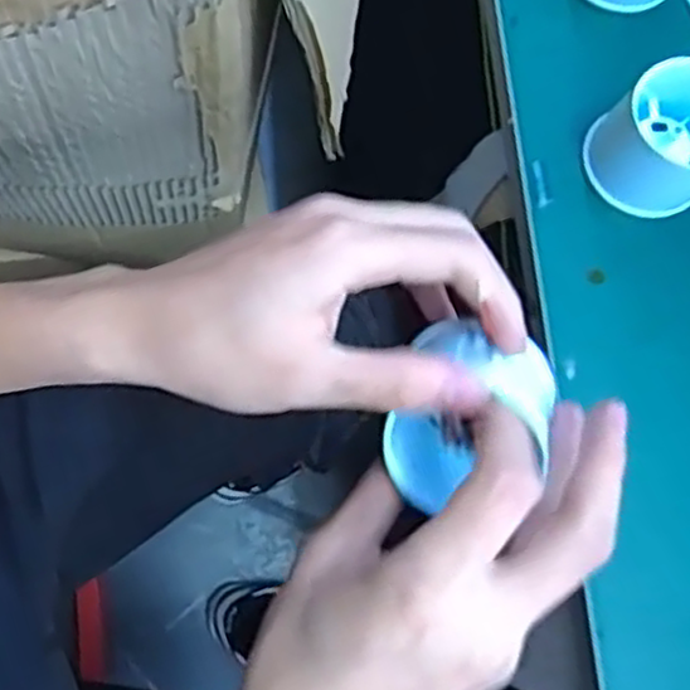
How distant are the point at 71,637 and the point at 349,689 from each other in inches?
24.20

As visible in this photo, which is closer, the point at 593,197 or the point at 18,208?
the point at 593,197

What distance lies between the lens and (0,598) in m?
0.465

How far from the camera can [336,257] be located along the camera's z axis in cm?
27.9

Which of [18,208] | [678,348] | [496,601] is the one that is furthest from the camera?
[18,208]

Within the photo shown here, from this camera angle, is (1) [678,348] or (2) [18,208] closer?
(1) [678,348]

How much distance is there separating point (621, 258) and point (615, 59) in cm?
10.2

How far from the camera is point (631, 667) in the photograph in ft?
1.239

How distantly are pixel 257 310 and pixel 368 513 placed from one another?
80mm

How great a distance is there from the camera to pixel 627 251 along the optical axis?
41.8 centimetres

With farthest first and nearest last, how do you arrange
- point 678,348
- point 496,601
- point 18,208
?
1. point 18,208
2. point 678,348
3. point 496,601

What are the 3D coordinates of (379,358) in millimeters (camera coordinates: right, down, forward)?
(9, 3, 281)

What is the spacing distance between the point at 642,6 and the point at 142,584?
2.586 ft

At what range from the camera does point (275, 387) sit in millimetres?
281

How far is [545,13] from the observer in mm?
436

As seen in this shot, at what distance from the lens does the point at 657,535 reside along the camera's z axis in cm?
38.8

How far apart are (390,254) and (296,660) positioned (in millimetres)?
128

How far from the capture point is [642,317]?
412 mm

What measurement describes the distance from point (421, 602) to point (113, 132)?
0.260 m

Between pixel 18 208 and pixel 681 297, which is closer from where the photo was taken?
pixel 681 297

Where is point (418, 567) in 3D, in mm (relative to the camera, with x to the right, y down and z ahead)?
(19, 63, 265)

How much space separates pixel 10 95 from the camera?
1.162 feet

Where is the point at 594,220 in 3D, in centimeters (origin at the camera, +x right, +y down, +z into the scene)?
(11.2, -5.9, 41.9)
